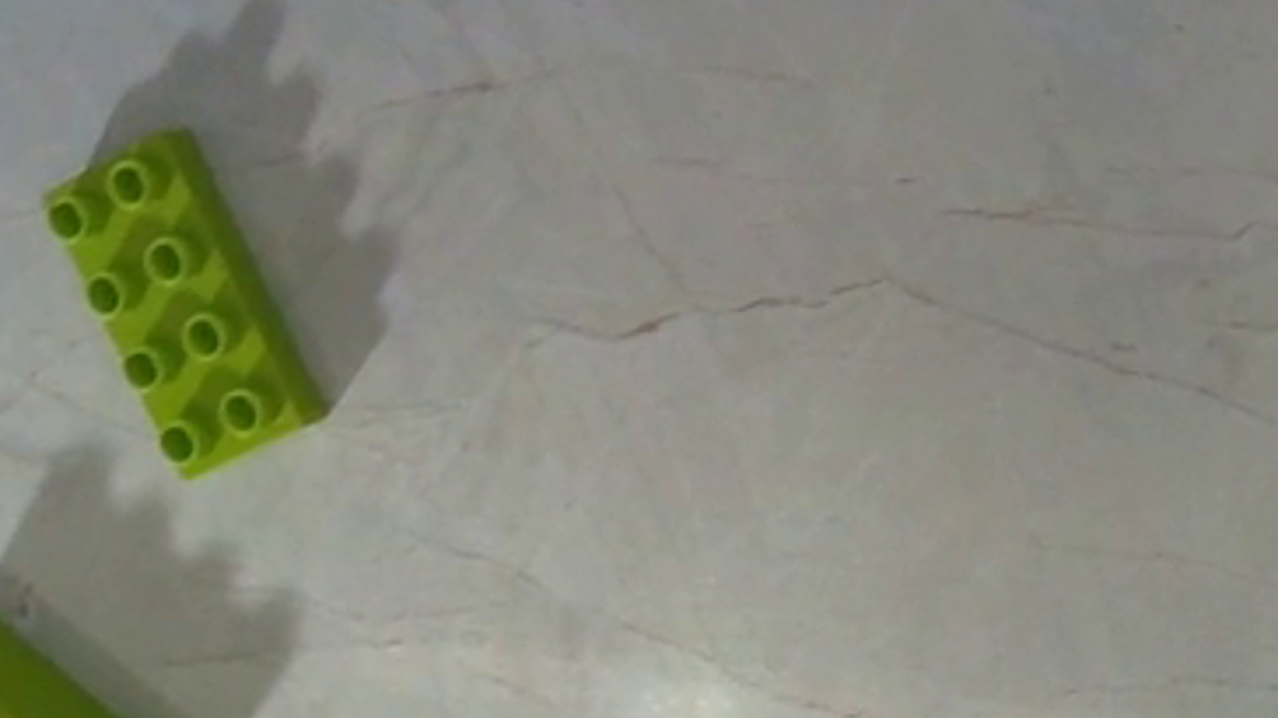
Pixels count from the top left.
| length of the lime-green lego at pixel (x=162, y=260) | 61 mm |
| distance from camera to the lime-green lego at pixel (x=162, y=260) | 264 mm |
